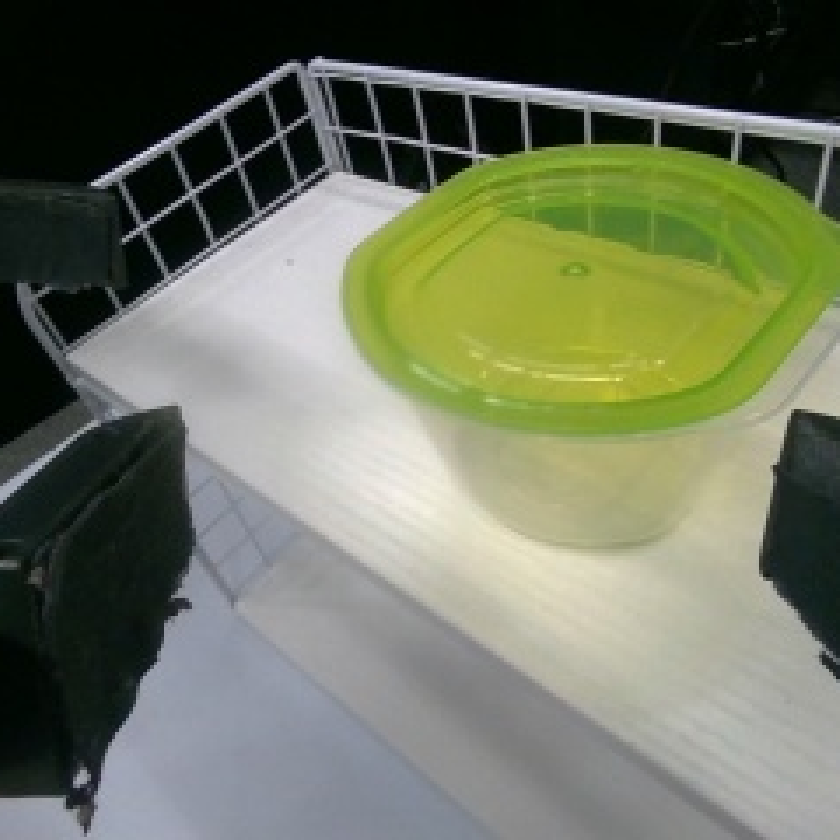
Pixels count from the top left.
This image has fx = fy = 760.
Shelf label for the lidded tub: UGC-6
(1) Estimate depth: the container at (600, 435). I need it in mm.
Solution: 134 mm
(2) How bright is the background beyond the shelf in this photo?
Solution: It is very dark, almost entirely black.
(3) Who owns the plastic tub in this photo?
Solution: The photo can't show who owns it, so I can't tell.
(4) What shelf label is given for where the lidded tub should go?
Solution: The label given is UGC-6.
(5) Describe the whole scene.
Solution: A clear plastic tub with a translucent green lid sits on a white shelf edged with white wire railing. Another pale surface is visible below the shelf. Dark, rough-edged gripper parts show at the left and right edges.
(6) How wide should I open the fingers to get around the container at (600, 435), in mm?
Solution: 100 mm
